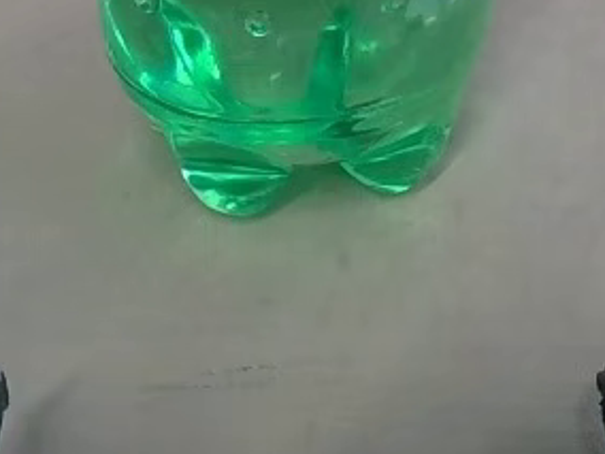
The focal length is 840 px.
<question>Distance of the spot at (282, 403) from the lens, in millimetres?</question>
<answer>I'd estimate 113 millimetres.</answer>
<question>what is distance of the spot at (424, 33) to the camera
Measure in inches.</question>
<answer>That's 4.8 inches.</answer>
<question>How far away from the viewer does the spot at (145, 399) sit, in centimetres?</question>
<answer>Approximately 11.4 centimetres.</answer>
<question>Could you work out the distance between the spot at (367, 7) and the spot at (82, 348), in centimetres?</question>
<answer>Around 6.2 centimetres.</answer>
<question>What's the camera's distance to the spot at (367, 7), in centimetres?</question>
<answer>Depth: 11.8 centimetres.</answer>
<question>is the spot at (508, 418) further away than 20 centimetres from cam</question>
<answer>no</answer>
